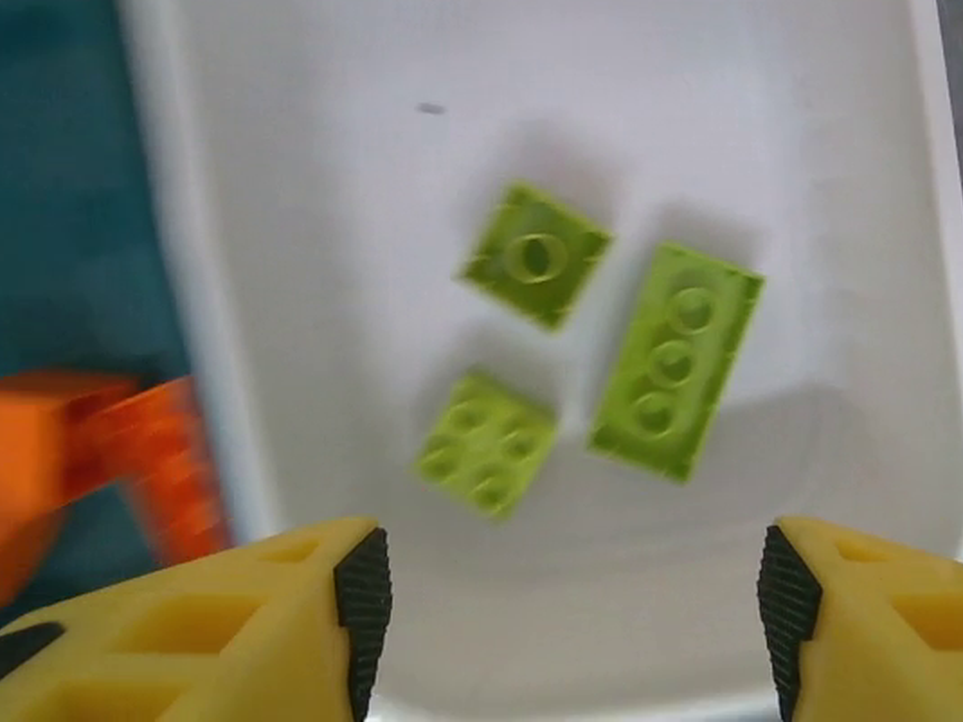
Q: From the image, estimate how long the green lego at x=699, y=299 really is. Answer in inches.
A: Around 2.5 inches long.
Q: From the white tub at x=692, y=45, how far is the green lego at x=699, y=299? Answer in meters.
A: I get 0.074 meters.
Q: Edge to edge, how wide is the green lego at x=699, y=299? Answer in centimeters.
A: roughly 3.1 centimeters
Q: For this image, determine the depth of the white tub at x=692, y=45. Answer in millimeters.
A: Its depth is about 205 millimeters.
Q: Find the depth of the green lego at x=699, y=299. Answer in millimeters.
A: Roughly 199 millimeters from the viewpoint.
